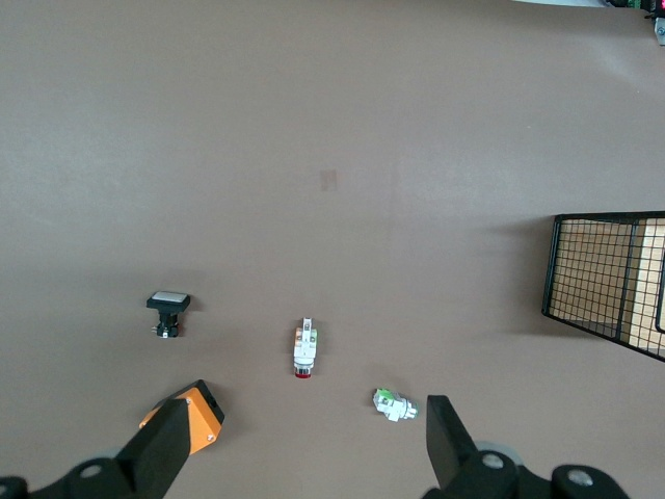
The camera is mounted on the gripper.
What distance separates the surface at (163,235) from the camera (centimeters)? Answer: 57.0 centimeters from the camera.
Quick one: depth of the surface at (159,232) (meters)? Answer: 0.569 meters.
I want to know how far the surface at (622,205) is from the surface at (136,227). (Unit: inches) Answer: Estimated: 28.8 inches.
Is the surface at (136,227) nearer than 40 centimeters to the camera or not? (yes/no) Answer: No
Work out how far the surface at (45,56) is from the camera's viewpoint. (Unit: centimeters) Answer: That's 53.8 centimeters.
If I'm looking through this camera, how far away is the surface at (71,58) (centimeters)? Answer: 54.0 centimeters.
